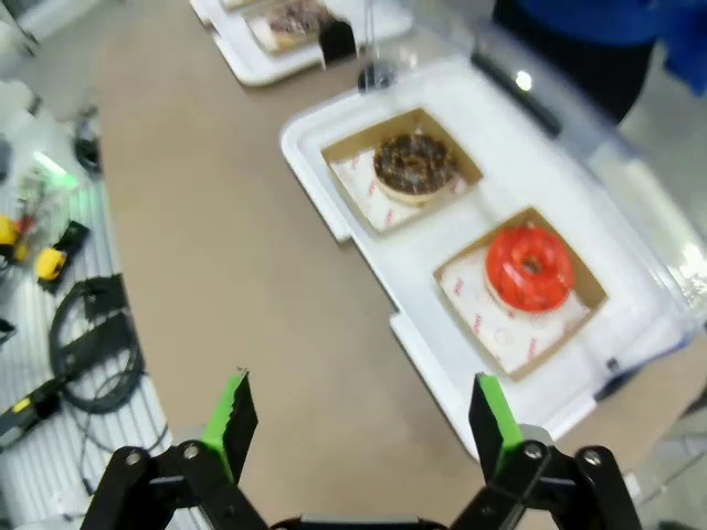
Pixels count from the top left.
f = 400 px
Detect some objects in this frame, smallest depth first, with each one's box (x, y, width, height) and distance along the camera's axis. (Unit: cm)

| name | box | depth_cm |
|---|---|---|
| clear plastic lid | [362, 0, 345, 343] | 23.0 |
| cardboard food tray | [434, 208, 174, 173] | 36.3 |
| white plastic tray | [281, 57, 404, 399] | 36.7 |
| red frosted donut | [486, 227, 88, 87] | 37.1 |
| chocolate frosted donut | [373, 134, 85, 70] | 42.1 |
| cardboard food tray | [321, 108, 162, 125] | 43.5 |
| coiled black cable | [49, 280, 96, 134] | 53.6 |
| white plastic tray | [191, 0, 222, 86] | 56.7 |

